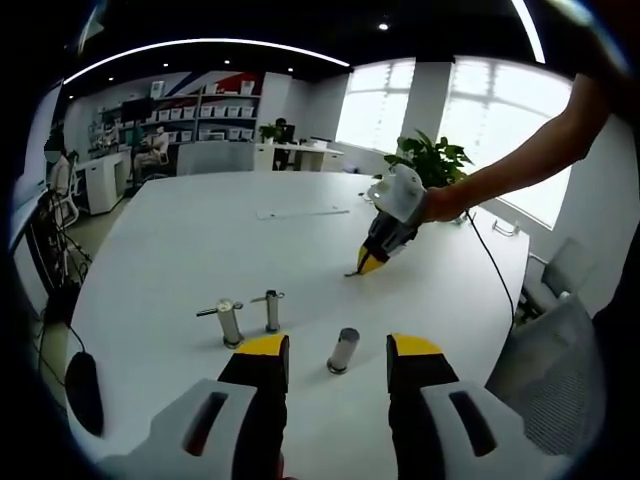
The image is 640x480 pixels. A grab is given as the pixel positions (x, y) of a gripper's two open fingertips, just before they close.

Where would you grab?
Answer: [[252, 303], [286, 321]]

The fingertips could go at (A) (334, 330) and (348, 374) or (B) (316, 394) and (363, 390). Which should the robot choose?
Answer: A

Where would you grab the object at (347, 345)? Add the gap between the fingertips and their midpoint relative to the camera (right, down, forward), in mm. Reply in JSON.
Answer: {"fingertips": [[325, 344], [361, 358]], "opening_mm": 41, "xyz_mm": [9, 113, 201]}

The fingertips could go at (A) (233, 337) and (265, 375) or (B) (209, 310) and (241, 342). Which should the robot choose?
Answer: B

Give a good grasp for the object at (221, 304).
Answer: [[211, 307], [232, 347]]

